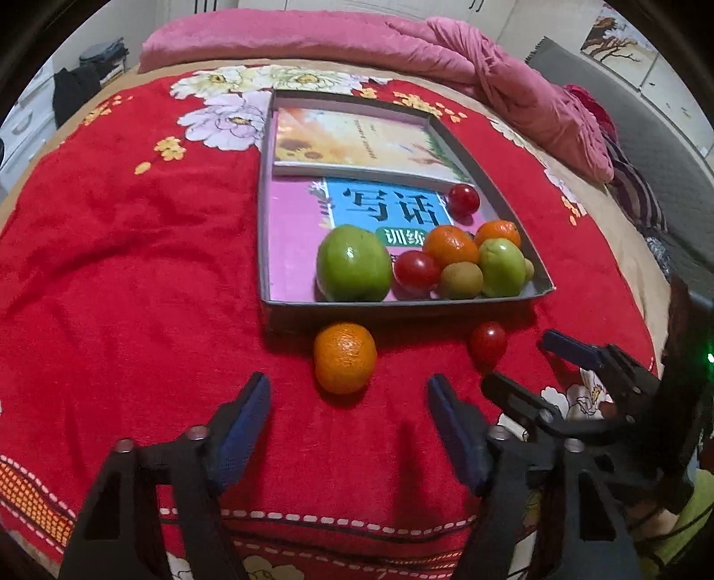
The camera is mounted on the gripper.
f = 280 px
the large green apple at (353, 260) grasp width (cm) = 4
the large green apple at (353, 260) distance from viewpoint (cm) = 14
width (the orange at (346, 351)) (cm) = 3
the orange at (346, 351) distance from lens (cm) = 13
